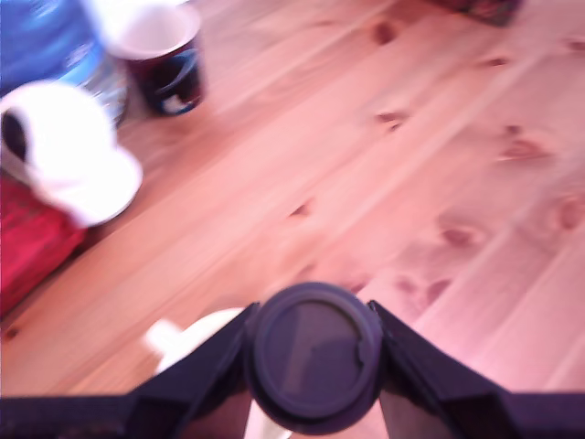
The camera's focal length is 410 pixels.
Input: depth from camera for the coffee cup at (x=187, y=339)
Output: Somewhere near 235 mm.
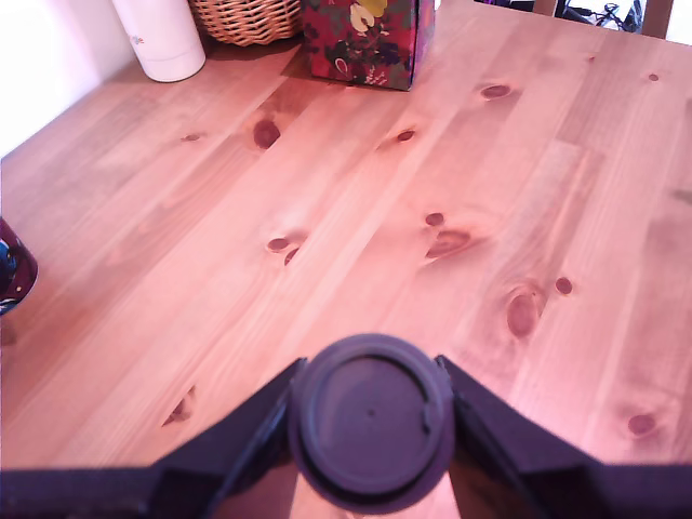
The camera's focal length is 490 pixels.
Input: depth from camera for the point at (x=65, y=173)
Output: Somewhere near 458 mm.
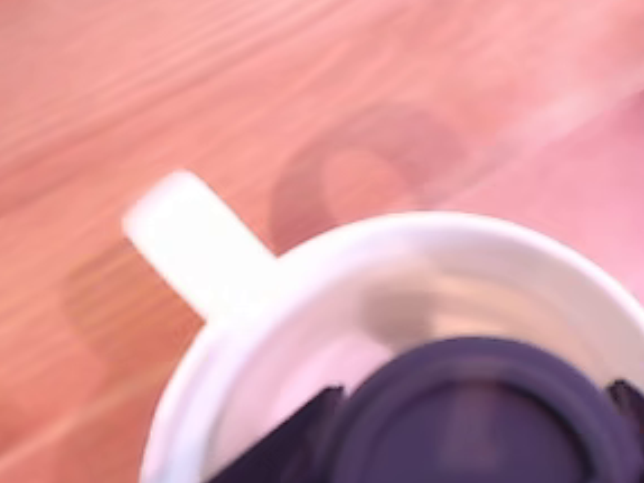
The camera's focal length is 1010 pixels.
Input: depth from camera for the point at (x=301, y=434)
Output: Somewhere near 114 mm.
